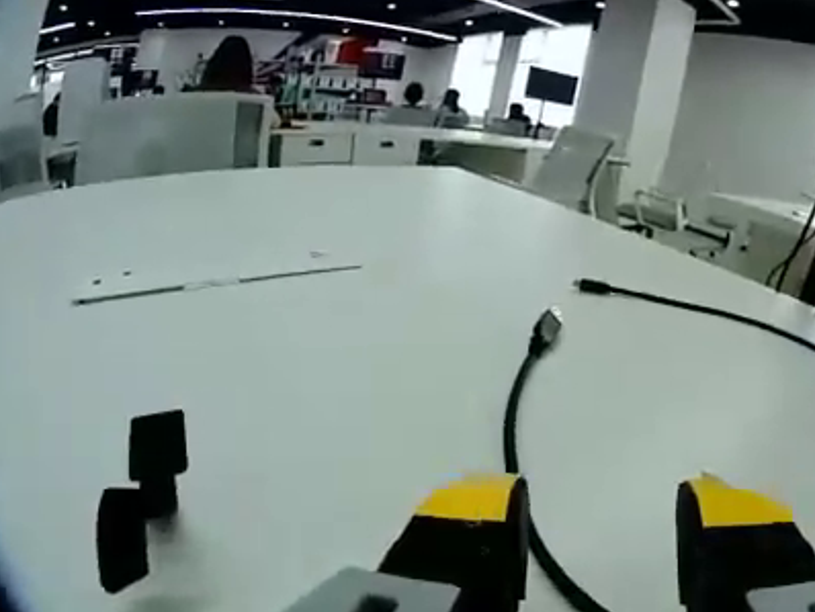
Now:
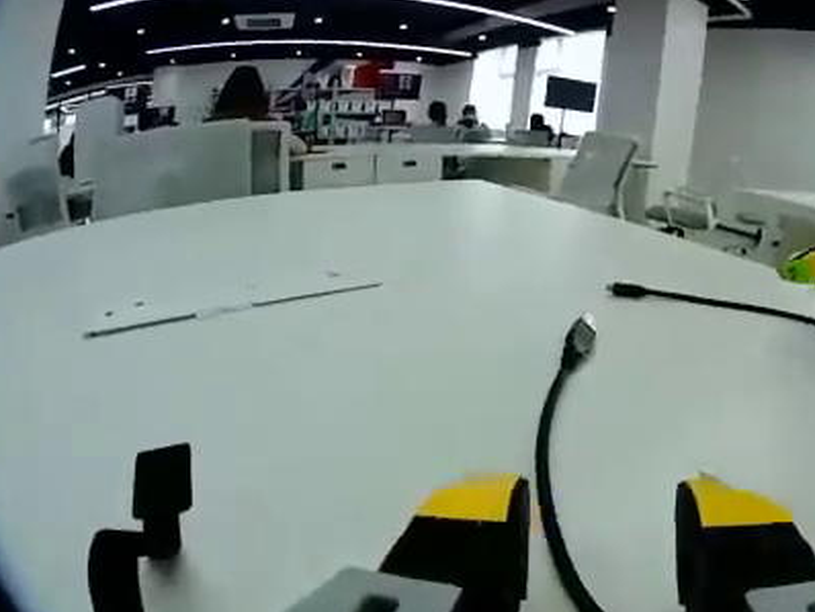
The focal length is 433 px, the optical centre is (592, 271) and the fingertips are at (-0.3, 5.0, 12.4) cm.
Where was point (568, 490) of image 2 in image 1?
[534, 468]
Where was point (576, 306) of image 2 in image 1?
[544, 298]
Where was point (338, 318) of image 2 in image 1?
[320, 299]
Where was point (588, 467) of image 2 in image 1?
[558, 453]
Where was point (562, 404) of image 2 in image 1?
[528, 388]
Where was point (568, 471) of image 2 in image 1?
[535, 454]
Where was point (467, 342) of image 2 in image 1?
[444, 328]
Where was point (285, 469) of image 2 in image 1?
[276, 439]
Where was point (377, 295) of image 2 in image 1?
[358, 278]
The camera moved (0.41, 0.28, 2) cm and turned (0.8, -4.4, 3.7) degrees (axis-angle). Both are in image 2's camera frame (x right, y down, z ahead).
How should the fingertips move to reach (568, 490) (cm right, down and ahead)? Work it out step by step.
Match in image 1: (534, 468)
Lens distortion: too large to triangulate
Depth ~ 16.3 cm
Right of the camera ~ -1.0 cm
Down from the camera ~ 9.1 cm
Offset = (right, down, depth) - fingertips = (-1.0, 9.1, 16.3) - (-0.3, 5.0, 12.4) = (-0.7, 4.1, 3.9) cm
Would closing now pinch that exact spot? no
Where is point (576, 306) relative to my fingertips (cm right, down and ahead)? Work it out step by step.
Match in image 1: (544, 298)
Lens distortion: small
Corrected for the turn = (544, 298) rotated by (-0.8, 4.4, -3.7) degrees = (579, 306)
Parallax in x = 579 - 576 = 3 px, too small to triangulate
Depth ~ 35.4 cm
Right of the camera = (x - centre x) * depth / focal length = (576 - 592) * 35.4 / 433 = -1.3 cm
Down from the camera = (y - centre y) * depth / focal length = (306 - 271) * 35.4 / 433 = 2.9 cm
Offset = (right, down, depth) - fingertips = (-1.3, 2.9, 35.4) - (-0.3, 5.0, 12.4) = (-1.0, -2.1, 23.0) cm
Would closing now pinch that exact spot? no
